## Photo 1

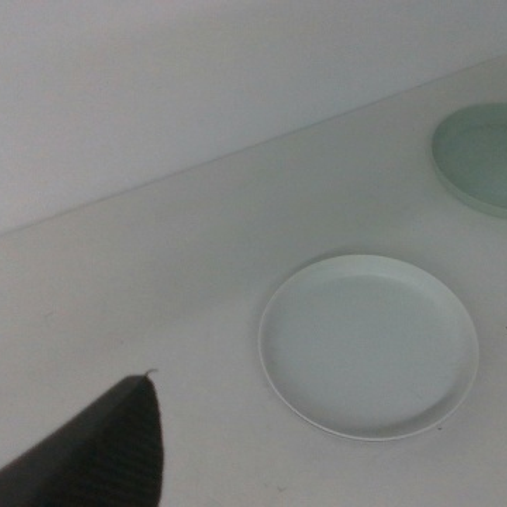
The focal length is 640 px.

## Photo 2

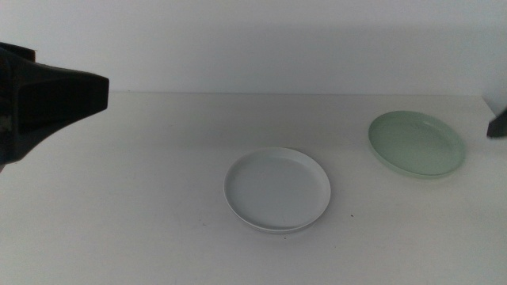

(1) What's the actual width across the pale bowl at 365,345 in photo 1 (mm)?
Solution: 189mm
